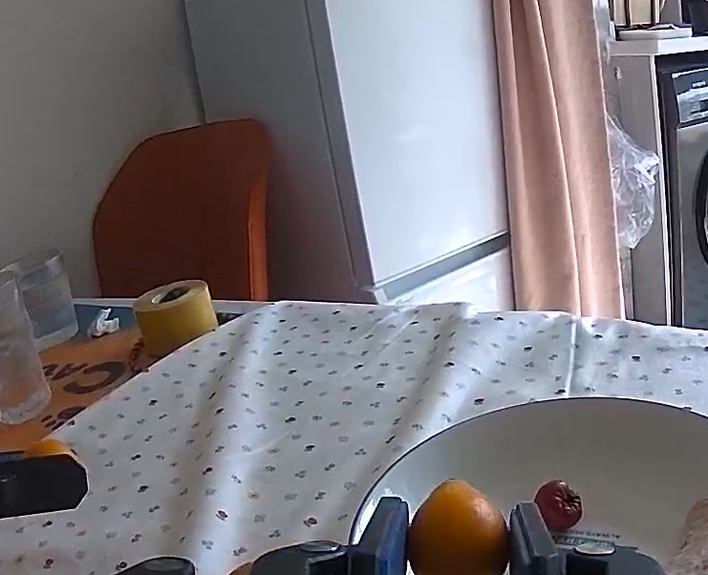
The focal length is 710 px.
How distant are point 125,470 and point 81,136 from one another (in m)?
1.112

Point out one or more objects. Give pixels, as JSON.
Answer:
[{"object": "small red fruit", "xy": [558, 500]}]

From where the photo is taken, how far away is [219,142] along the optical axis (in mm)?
1356

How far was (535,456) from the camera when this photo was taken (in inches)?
14.86

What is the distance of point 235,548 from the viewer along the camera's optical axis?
38.5 cm

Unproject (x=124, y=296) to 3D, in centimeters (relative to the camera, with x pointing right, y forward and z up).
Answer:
(-47.7, 142.7, -1.3)

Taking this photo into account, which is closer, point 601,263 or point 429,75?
point 429,75

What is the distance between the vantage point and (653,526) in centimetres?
31.8

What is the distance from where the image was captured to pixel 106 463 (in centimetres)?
50.0

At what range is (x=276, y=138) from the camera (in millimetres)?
1299

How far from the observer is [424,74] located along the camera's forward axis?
1190mm

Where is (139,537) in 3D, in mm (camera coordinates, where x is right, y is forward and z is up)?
(-137, 408, -150)

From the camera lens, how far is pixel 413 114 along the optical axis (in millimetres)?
1195

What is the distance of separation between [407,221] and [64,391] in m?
0.711

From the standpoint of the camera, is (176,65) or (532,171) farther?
(176,65)

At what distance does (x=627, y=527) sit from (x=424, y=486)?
0.354ft

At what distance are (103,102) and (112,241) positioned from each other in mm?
296

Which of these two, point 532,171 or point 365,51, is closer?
point 365,51
